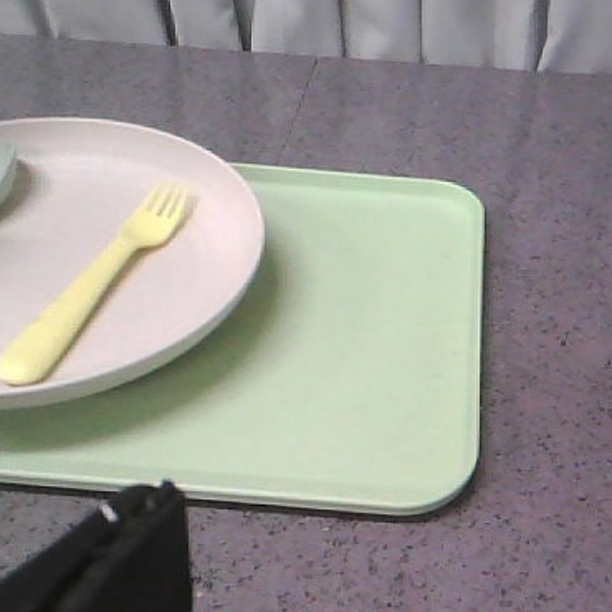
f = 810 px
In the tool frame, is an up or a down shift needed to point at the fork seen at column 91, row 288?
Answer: Down
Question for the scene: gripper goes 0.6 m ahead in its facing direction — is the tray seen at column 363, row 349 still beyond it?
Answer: No
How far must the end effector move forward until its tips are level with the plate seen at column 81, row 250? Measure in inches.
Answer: About 14.1 in
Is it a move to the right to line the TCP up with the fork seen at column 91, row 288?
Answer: No
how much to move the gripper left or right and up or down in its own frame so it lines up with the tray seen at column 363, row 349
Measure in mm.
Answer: 35 mm to the left; 95 mm down
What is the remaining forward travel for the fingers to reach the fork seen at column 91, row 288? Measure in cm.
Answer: About 32.3 cm
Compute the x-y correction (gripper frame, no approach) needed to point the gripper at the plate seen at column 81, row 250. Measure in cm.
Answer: 20.3 cm to the left; 6.2 cm down
